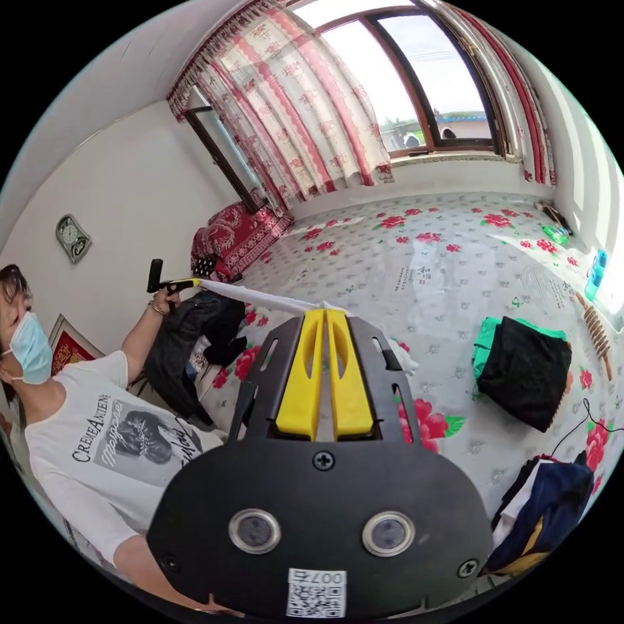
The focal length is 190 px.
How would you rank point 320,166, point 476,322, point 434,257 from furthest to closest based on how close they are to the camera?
point 320,166, point 434,257, point 476,322

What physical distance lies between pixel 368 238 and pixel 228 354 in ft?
3.791

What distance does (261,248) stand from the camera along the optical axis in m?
2.000

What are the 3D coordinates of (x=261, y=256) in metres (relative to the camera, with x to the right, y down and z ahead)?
(-0.546, -0.598, 1.942)

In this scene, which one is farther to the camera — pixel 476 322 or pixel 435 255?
pixel 435 255

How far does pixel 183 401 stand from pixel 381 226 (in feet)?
5.781

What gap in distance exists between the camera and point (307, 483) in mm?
38

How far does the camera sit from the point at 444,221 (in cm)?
99.5

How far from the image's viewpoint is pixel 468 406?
384mm

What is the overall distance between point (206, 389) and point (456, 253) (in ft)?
4.959

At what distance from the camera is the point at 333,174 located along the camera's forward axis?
1.492 m

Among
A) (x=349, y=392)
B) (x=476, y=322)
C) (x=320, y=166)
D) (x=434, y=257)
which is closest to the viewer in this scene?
(x=349, y=392)

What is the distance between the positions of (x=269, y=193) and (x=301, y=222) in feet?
1.633

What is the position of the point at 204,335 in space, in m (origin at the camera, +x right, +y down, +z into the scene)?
(-0.649, 0.137, 1.025)

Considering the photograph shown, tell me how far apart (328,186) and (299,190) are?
324 mm

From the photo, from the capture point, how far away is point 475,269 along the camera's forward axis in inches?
26.16

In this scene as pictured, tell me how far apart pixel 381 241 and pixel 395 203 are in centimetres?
65.8

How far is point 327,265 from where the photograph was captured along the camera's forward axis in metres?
1.208

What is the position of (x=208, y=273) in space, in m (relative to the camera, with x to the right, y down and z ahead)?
(-1.067, -0.397, 1.757)

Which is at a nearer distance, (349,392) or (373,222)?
(349,392)

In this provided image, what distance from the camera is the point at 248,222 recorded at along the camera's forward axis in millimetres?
1885

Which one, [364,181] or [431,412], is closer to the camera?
[431,412]

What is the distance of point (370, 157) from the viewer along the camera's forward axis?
1230 millimetres
